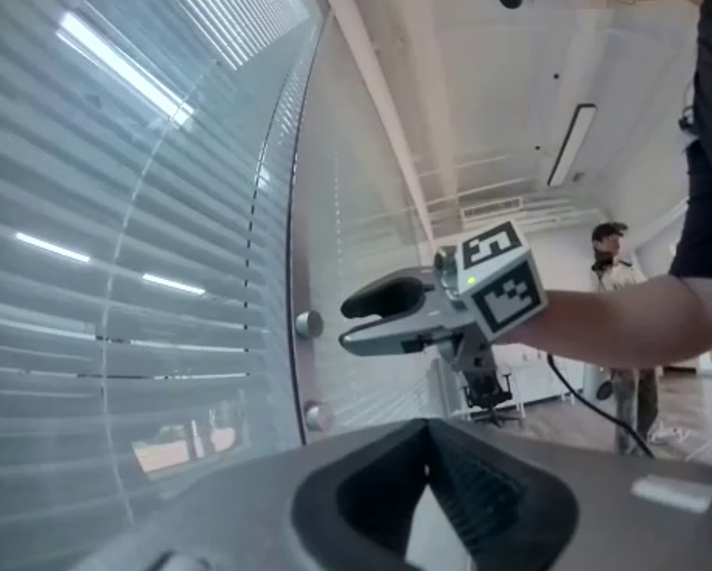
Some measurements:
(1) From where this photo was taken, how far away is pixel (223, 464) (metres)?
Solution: Somewhere near 0.156 metres.
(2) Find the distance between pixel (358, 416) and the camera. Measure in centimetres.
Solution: Roughly 35.1 centimetres.
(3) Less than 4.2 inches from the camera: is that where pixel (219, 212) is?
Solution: No.
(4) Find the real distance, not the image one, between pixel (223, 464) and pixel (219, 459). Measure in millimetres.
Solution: I'd say 5 millimetres.
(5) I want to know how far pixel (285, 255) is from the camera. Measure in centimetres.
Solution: Approximately 29.9 centimetres.
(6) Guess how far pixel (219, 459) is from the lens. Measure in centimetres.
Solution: Pixel (219, 459) sits about 15.5 centimetres away.
